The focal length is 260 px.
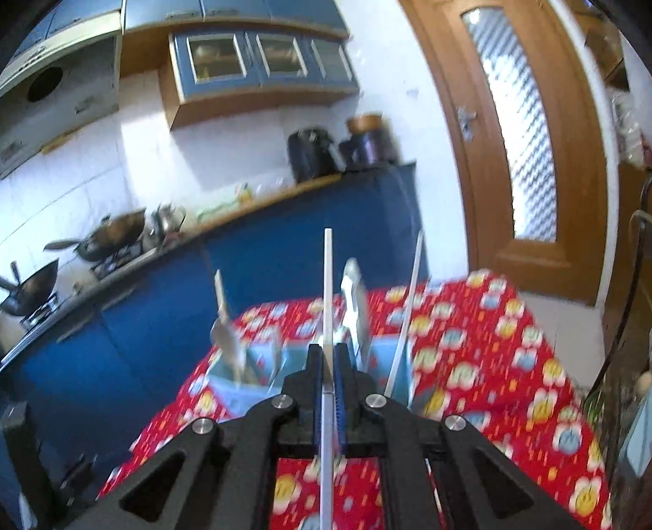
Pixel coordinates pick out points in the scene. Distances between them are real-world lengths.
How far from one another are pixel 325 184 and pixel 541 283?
1.253m

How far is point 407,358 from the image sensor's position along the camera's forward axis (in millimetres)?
194

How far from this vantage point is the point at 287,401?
0.237 ft

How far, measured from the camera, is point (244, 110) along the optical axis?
3.875ft

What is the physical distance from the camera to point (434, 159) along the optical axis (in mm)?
1301

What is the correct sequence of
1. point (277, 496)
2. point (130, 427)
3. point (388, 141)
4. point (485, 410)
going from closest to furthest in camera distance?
point (277, 496) < point (485, 410) < point (130, 427) < point (388, 141)

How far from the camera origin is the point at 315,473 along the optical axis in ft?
0.635

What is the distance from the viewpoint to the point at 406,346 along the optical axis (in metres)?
0.202

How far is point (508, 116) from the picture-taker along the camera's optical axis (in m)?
0.883

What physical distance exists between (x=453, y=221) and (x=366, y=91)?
0.984m

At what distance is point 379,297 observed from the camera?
48.2cm

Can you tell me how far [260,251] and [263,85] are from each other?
800mm

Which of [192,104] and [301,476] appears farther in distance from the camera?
[192,104]

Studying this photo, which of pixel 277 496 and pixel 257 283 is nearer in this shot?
pixel 277 496

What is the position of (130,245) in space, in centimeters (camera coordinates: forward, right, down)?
(75.3, -71.7, -8.9)

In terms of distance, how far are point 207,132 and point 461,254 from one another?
159.4cm

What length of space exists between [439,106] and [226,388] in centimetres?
152.1

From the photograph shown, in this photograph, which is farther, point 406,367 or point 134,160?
point 134,160

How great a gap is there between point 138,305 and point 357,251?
90.3 cm

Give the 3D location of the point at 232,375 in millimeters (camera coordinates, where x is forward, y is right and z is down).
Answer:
(252, -104, 119)

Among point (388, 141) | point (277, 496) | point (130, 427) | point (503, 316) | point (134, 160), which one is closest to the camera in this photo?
point (277, 496)

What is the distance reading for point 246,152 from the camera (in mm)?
1270

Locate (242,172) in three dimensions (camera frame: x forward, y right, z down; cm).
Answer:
(127.4, -44.3, -50.2)
